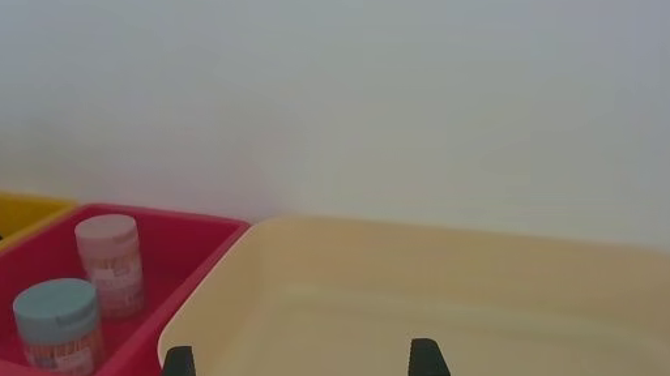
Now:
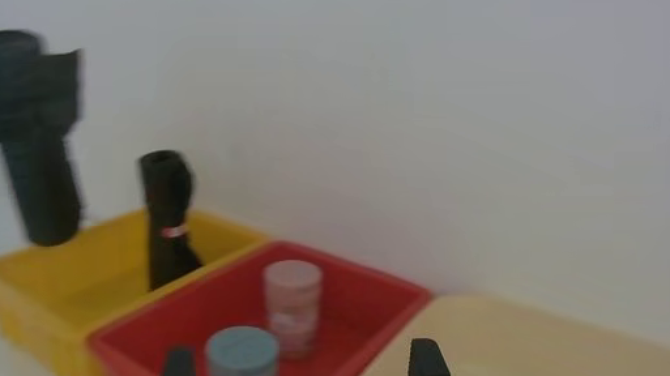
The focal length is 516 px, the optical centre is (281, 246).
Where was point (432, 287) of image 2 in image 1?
[248, 217]
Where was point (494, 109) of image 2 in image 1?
[272, 33]
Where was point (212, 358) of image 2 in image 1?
[20, 314]
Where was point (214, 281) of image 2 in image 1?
[19, 250]
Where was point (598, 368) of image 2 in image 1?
[399, 260]
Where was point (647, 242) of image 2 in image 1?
[416, 139]
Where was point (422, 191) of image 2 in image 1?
[222, 125]
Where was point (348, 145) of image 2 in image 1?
[141, 90]
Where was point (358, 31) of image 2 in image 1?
out of view
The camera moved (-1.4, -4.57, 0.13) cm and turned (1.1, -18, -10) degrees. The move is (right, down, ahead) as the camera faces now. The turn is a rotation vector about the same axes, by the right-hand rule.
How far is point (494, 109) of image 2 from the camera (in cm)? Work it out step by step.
In image 1: (272, 33)
Lens distortion: small
With the camera's turn undone = (272, 33) rotated by (-1.1, 18, 10) degrees = (477, 49)
Disparity in y = 49 - 109 = -60 px
Pixels from centre = 49 - 246 = -197 px
Depth = (focal length · move down - pixels from centre · move ahead) / disparity = (516 · (-4.57) - (-197) · 0.13) / (-60) = (-2358.12 - (-25.61)) / (-60) = -2332.51 / (-60) = 38.9 cm
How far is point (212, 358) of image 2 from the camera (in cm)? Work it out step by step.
In image 1: (20, 314)
Lens distortion: small
With the camera's turn undone = (20, 314) rotated by (-1.1, 18, 10) degrees = (192, 288)
Disparity in y = 288 - 358 = -70 px
Pixels from centre = 288 - 246 = 42 px
Depth = (focal length · move down - pixels from centre · move ahead) / disparity = (516 · (-4.57) - 42 · 0.13) / (-70) = (-2358.12 - 5.46) / (-70) = -2363.58 / (-70) = 33.8 cm
